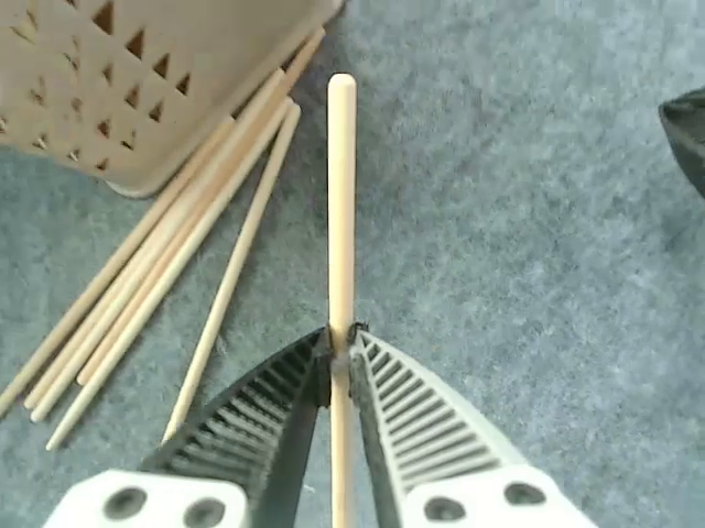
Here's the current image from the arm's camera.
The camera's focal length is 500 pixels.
Question: Compute the depth of point (289,59) in camera coordinates. Reply in plain English.
Answer: The distance from the camera to point (289,59) is 21.7 centimetres.

Question: Which would the camera see as farther away: point (164,498) or point (123,53)? Reply in plain English.
Answer: Ranking point (164,498) and point (123,53) by depth, the farther comes out as point (123,53).

Question: How far from the camera would you say point (184,205) is? Reply in plain English.
Answer: Point (184,205) sits 22.4 centimetres from the camera.

Question: What is the distance between the camera and point (249,238)? Reply in plain English.
Answer: From the viewpoint of this photo, point (249,238) is 21.9 centimetres away.

Question: I want to know how far point (179,65) is from the camera. Reply in plain English.
Answer: Along the camera's viewing axis, point (179,65) is 17.8 centimetres out.

Question: Taking 30 centimetres as the threshold, is point (164,57) beyond it from the camera? Yes or no?
Answer: no

